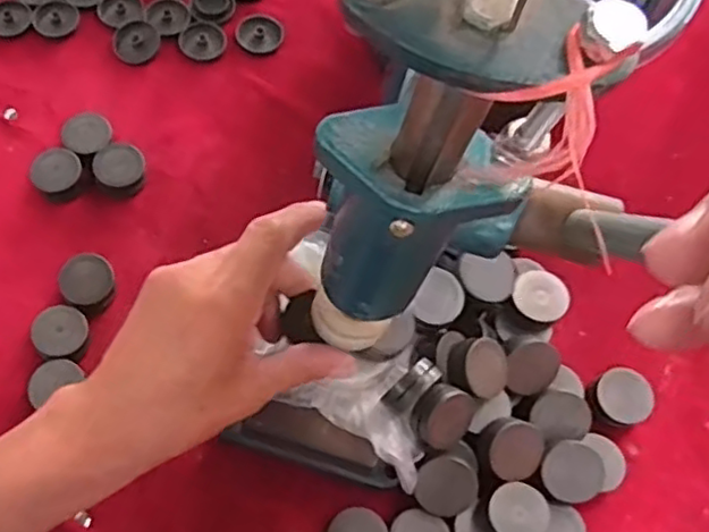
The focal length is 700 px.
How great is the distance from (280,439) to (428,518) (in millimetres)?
91

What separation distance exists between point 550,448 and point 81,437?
25.1 centimetres

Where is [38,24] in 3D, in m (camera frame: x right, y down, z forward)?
(-0.232, -0.175, 0.502)

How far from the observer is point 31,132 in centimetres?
46.7

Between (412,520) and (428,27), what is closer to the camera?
(428,27)

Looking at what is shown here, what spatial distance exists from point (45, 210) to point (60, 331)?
9.7cm

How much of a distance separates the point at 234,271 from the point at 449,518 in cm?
19.1

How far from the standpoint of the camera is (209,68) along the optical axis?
0.51m

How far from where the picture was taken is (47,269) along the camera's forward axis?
42.1 cm

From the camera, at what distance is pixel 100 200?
0.45 metres

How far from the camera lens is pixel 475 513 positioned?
15.31 inches

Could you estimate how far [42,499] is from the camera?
285 mm

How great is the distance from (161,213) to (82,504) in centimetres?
21.3

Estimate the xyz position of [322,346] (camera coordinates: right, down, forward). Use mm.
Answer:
(-17, 41, 351)

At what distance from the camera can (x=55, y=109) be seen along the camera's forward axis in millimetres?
477

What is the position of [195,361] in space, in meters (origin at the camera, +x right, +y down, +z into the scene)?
(-0.069, 0.042, 0.296)

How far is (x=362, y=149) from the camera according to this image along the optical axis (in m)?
0.25

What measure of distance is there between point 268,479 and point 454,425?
0.11 m

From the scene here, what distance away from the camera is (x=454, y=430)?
0.39 m
